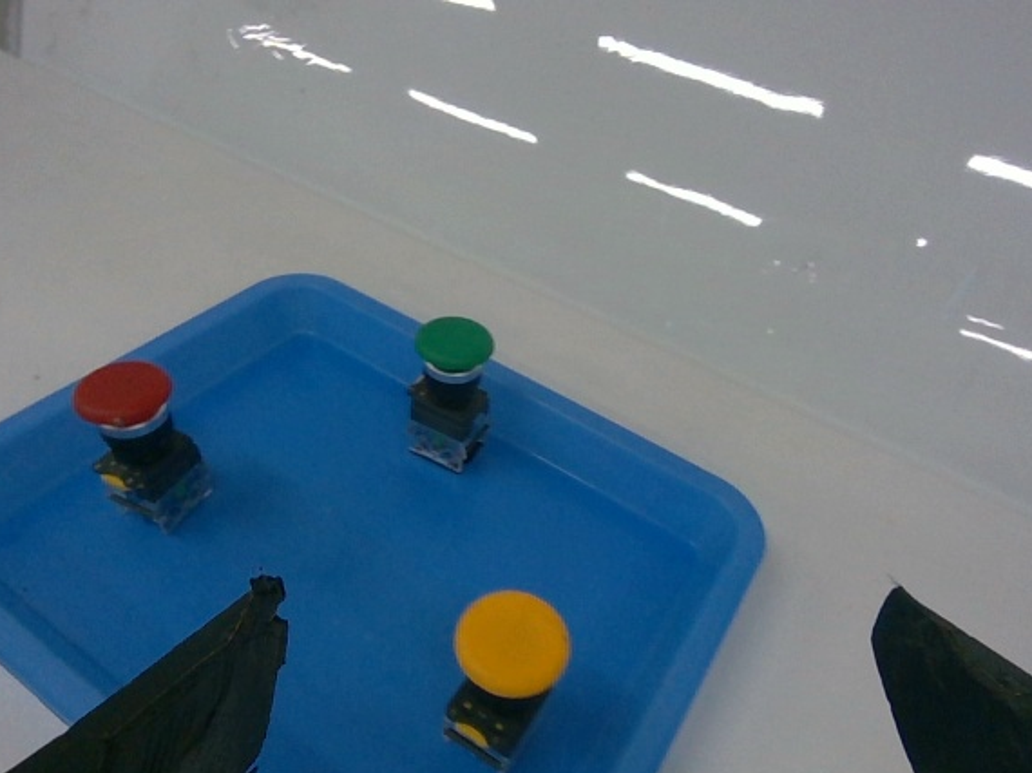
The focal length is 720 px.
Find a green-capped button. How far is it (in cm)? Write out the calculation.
Position in the image: (455, 344)
Opposite edges: (415, 344), (493, 344)
Apparent size = 493 - 415 = 78 px
Physical size: about 3.7 cm
Depth = focal length * physical size / apparent size = 720 * 3.7 / 78 = 34.2 cm
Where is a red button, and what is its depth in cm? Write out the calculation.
Position in the image: (125, 393)
Opposite edges: (75, 393), (169, 393)
Apparent size = 169 - 75 = 94 px
Physical size: about 3.8 cm
Depth = focal length * physical size / apparent size = 720 * 3.8 / 94 = 29.1 cm
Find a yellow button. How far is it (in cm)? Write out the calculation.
Position in the image: (511, 641)
Opposite edges: (455, 644), (569, 644)
Apparent size = 569 - 455 = 114 px
Physical size: about 3.8 cm
Depth = focal length * physical size / apparent size = 720 * 3.8 / 114 = 24.0 cm
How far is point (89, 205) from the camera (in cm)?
54.4
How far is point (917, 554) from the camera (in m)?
0.396
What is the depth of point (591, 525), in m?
0.378
